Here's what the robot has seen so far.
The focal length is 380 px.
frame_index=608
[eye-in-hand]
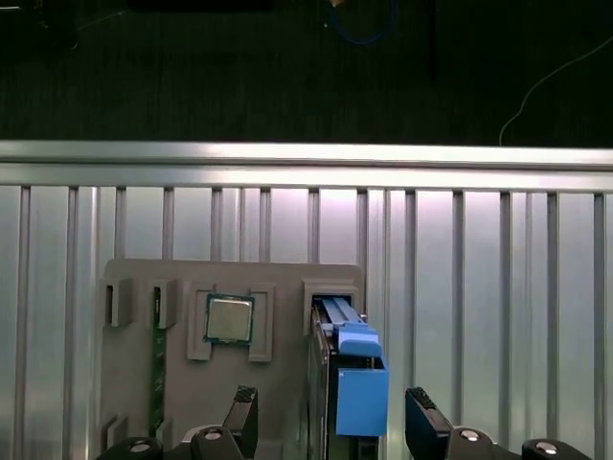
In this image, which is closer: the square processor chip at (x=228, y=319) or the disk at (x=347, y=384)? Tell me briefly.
That would be the disk.
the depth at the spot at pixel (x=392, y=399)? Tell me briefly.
Looks like 30.5 centimetres.
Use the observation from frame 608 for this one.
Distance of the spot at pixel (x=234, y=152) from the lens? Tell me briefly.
The camera is 30.8 centimetres from the spot at pixel (x=234, y=152).
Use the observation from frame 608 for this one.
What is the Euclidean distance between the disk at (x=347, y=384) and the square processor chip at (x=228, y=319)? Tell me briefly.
It comes to 15.5 centimetres.
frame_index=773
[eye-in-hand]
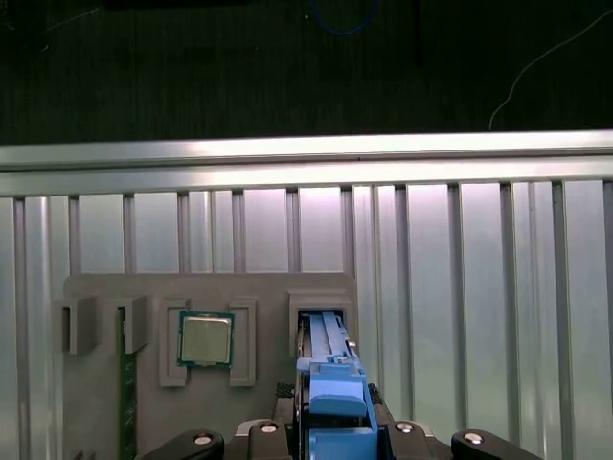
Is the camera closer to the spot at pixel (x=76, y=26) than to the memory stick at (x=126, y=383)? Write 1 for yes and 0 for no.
0
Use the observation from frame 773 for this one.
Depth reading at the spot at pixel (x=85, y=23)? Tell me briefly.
106.7 centimetres.
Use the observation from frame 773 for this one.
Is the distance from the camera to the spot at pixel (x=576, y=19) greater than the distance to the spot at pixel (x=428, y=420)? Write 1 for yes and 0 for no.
1
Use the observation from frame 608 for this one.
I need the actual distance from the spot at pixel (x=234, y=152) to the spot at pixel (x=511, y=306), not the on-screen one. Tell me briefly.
Roughly 25.9 centimetres in a straight line.
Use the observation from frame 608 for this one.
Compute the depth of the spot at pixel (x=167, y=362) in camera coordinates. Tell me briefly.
Approximately 29.7 centimetres.
